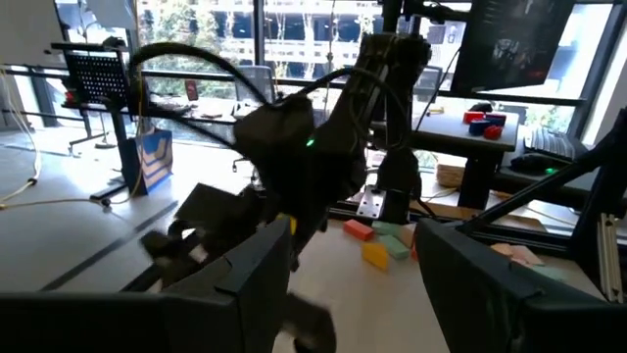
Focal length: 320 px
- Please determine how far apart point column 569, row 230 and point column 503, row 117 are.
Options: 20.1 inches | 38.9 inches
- 20.1 inches
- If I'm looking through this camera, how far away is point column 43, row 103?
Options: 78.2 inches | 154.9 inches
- 154.9 inches
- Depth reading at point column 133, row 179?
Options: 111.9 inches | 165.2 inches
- 111.9 inches
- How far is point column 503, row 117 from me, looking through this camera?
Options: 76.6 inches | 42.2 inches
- 42.2 inches
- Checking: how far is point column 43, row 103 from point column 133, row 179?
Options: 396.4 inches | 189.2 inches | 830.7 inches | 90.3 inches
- 90.3 inches
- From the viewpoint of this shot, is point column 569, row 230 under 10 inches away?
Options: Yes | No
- No
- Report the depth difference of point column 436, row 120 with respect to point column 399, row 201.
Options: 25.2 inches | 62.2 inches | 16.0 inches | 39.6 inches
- 16.0 inches
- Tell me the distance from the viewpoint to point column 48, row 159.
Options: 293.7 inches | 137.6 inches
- 137.6 inches
